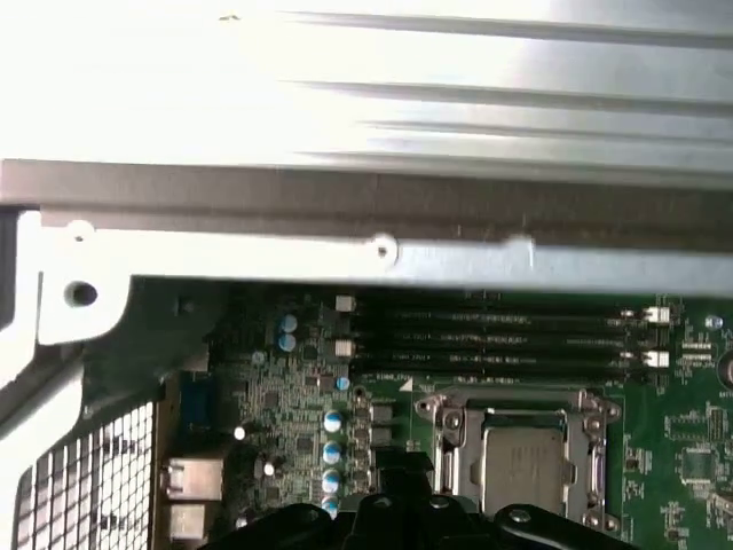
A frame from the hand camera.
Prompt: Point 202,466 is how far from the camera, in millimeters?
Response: Roughly 189 millimeters.

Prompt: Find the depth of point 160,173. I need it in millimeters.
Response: Roughly 75 millimeters.

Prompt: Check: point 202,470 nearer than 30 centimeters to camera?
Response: Yes.

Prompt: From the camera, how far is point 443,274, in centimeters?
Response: Roughly 7.6 centimeters.

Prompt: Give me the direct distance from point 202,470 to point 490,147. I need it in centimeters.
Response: Roughly 21.2 centimeters.

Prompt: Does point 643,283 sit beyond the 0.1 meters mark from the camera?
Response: No.

